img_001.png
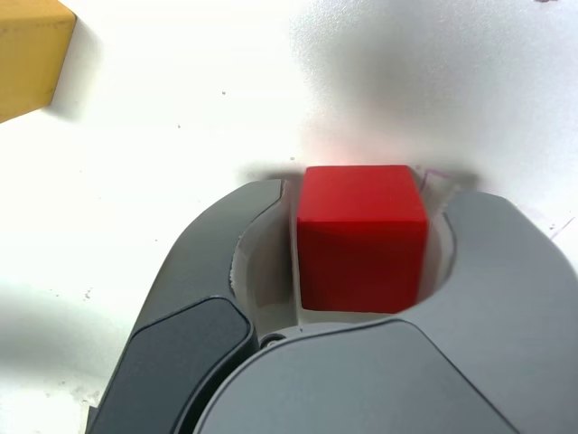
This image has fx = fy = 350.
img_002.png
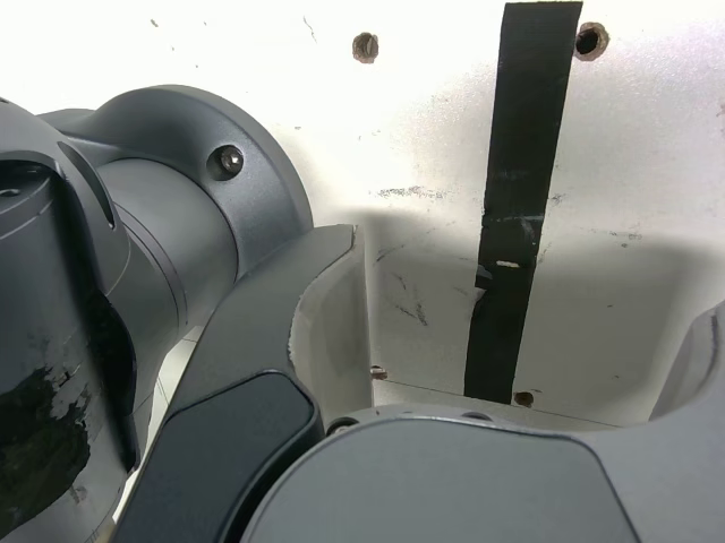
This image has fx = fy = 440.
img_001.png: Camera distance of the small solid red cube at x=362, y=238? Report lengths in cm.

I'd say 10 cm.

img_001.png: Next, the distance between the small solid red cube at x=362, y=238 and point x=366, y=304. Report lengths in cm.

Close to 3 cm.

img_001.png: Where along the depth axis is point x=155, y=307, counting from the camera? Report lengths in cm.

Roughly 7 cm.

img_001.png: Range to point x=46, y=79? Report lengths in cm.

Estimated at 13 cm.

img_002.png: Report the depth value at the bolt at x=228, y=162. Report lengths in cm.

Approximately 16 cm.

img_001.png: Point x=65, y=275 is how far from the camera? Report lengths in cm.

20 cm or so.

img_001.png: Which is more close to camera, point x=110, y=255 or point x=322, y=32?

Point x=322, y=32, by the look of it.

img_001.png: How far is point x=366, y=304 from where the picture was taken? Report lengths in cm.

Somewhere near 12 cm.

